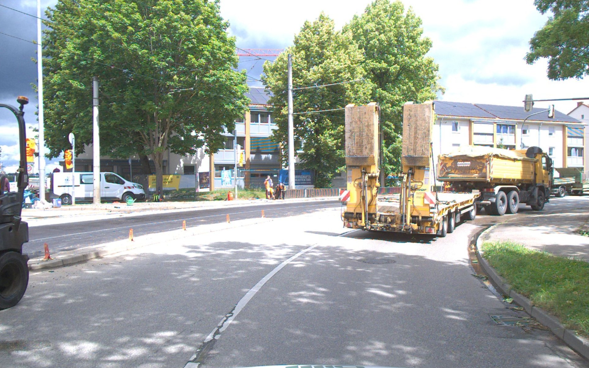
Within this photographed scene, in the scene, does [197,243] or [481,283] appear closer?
[481,283]

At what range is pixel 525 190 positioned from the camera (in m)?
24.9

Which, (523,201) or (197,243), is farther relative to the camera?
(523,201)

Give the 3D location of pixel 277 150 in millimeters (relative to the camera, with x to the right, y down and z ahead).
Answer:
(-1691, -3217, 50940)

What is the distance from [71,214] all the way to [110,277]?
14.2m

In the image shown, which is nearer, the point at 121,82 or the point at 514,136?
the point at 121,82

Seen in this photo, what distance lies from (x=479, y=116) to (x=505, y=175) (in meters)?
41.5

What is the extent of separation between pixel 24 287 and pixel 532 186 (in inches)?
980

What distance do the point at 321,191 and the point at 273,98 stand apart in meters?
10.9

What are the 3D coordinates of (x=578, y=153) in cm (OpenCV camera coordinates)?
(3873, -400, 6753)

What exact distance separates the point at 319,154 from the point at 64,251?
3415 centimetres

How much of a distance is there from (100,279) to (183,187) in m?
30.6

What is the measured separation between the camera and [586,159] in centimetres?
7539

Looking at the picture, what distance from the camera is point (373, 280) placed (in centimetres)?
793

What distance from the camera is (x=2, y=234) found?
5630 millimetres

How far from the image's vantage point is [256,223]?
1715 cm

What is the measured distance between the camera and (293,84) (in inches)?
1599

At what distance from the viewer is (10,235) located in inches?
231

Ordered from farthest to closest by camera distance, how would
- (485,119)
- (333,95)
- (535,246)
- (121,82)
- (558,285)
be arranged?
(485,119), (333,95), (121,82), (535,246), (558,285)

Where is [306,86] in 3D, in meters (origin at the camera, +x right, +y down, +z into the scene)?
(0.94, -7.24, 38.74)

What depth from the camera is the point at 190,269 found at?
872 centimetres

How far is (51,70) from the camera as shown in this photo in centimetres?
3498

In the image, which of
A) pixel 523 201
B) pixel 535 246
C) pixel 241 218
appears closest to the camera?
pixel 535 246
